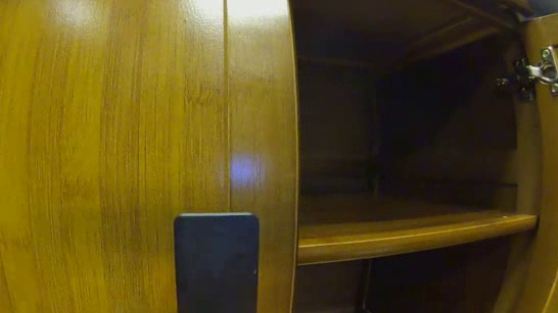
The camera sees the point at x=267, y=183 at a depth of 0.158 metres.
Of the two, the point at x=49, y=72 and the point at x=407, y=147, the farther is the point at x=407, y=147.
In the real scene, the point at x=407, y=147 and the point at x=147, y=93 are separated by 0.431 metres, point to point.
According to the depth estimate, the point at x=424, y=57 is 0.425 metres from the camera.
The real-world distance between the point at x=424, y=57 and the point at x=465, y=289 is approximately 0.351 metres.
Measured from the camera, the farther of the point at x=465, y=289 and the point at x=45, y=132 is the point at x=465, y=289.
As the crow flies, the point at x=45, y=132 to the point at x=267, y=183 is 0.117 metres.
